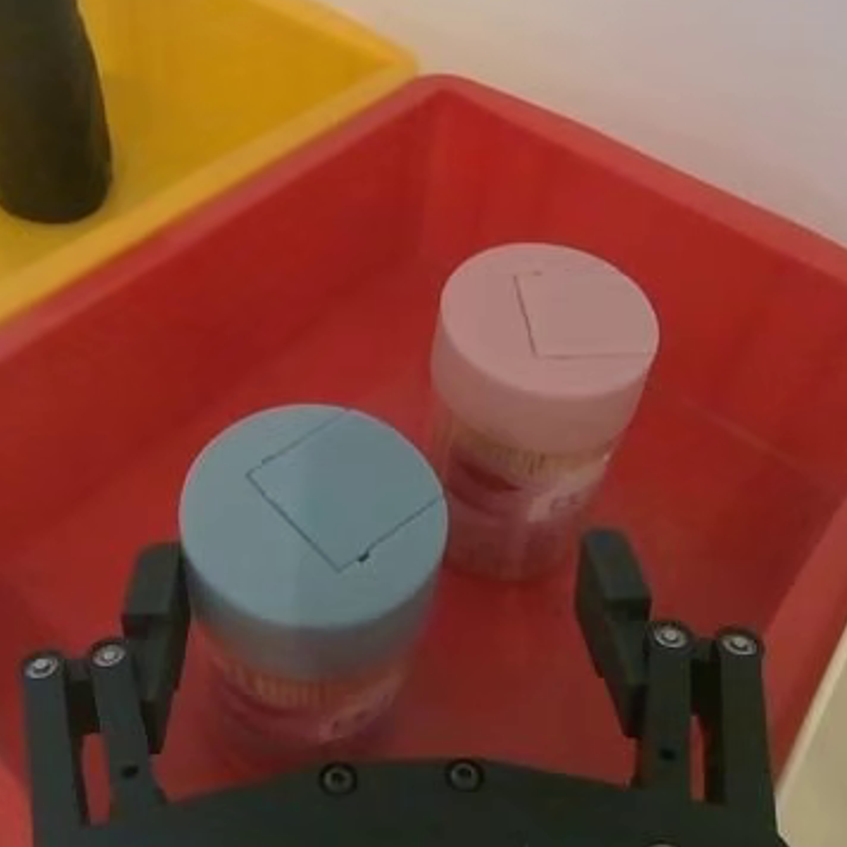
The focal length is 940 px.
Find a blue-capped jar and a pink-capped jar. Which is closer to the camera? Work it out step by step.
Blue-capped jar: at (308, 550), depth ≈ 16.6 cm
Pink-capped jar: at (543, 398), depth ≈ 19.9 cm
Depths: 16.6 < 19.9
Answer: blue-capped jar
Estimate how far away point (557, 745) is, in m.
0.228
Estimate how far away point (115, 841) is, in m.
0.106
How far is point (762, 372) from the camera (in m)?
0.278
